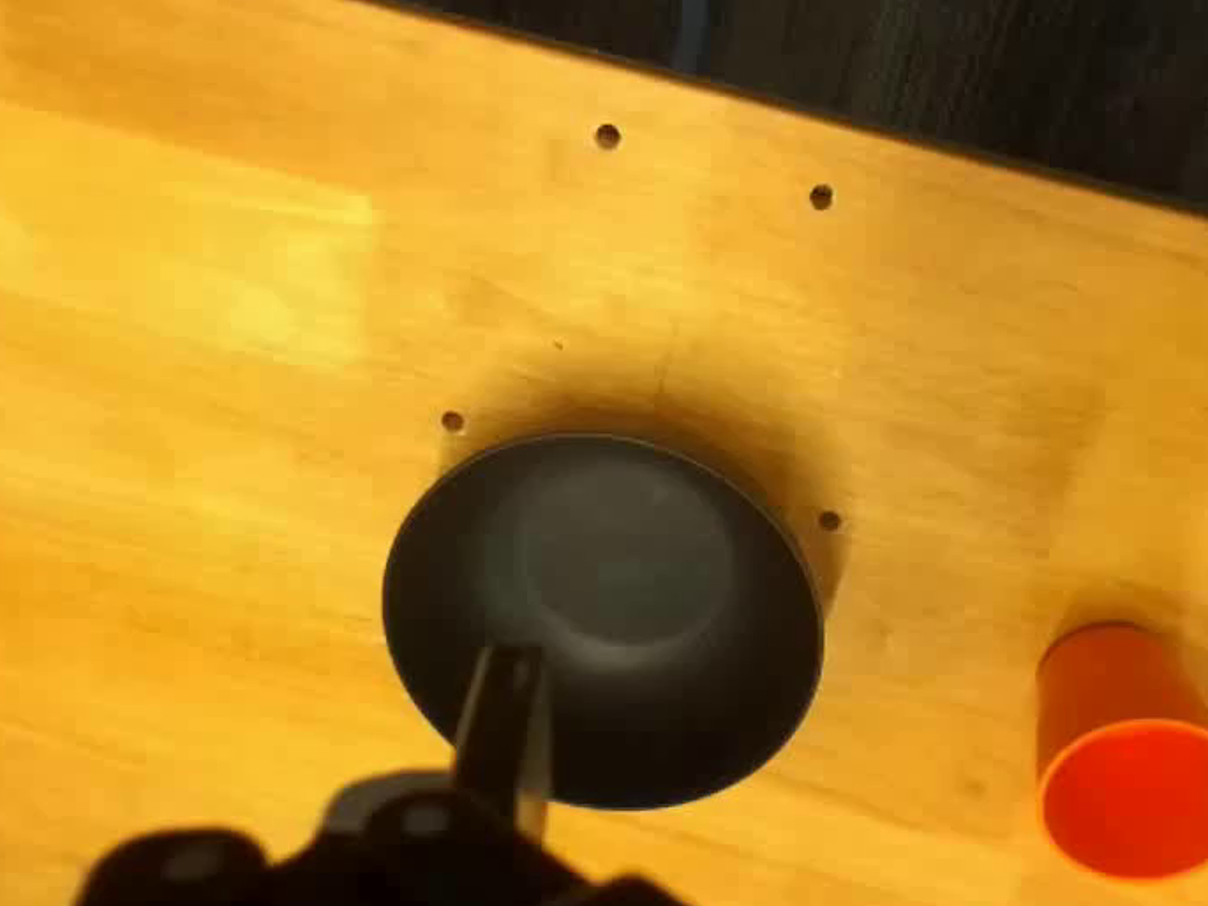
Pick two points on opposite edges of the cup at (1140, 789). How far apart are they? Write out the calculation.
Actual span: about 9.9 cm
Edges: (1140, 628), (1140, 878)
Span in pixels = 878 - 628 = 250 px
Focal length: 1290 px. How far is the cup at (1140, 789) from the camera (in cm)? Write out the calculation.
Distance = focal length * actual span / span in pixels = 1290 * 9.9 / 250 = 51.1 cm
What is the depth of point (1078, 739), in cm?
47.9
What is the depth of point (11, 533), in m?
0.60
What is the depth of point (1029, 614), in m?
0.54
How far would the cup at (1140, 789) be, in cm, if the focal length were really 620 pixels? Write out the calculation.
Distance = focal length * actual span / span in pixels = 620 * 9.9 / 250 = 24.6 cm
